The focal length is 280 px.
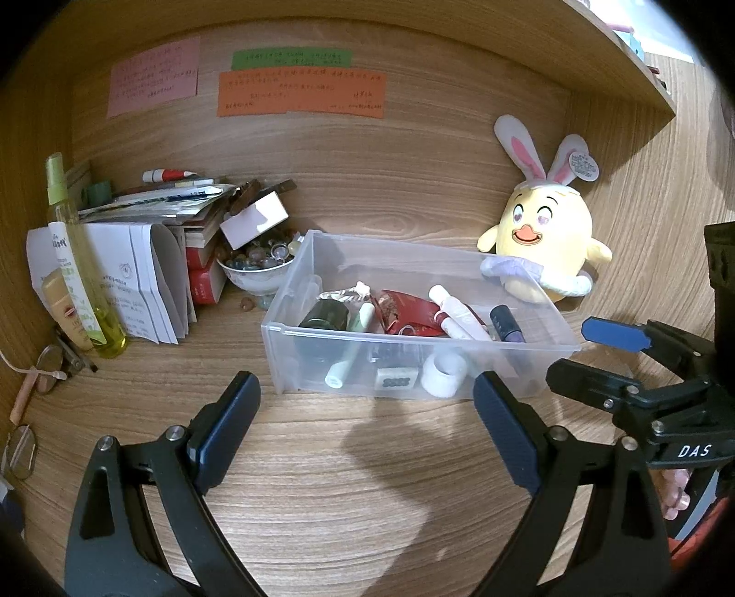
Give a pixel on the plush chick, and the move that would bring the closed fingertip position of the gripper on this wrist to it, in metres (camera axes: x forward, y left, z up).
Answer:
[546,230], offset (0.170, -0.228, 0.120)

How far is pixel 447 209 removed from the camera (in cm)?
39.9

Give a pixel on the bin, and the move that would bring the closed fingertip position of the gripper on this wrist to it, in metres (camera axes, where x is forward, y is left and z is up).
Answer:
(322,349), offset (0.057, 0.030, -0.001)

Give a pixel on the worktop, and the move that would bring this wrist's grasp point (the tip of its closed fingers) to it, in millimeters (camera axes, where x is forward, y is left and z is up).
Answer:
(368, 482), offset (35, -1, -95)

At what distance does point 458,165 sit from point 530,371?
0.30m

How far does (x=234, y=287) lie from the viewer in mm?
336

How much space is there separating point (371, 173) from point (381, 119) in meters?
0.07

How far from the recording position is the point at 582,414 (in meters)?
0.21

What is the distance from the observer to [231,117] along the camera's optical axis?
264 mm

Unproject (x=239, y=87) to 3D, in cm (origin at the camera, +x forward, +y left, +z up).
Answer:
(24.3, 15.3, 25.1)

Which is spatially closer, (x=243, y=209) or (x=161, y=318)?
(x=161, y=318)

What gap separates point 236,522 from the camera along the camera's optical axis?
0.12 metres

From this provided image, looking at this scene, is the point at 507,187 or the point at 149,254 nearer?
the point at 149,254

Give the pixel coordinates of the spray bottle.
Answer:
[78,257]

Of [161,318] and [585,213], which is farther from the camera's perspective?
[585,213]

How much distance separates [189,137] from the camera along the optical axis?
0.857 ft

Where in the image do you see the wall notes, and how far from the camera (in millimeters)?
[301,94], 269 millimeters

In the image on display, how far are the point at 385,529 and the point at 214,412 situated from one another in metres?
0.14

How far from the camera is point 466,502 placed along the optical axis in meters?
0.15

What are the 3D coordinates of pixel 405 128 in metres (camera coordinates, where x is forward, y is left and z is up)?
(0.319, -0.050, 0.219)

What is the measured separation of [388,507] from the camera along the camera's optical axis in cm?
15.1

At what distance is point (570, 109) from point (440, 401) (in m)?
0.50
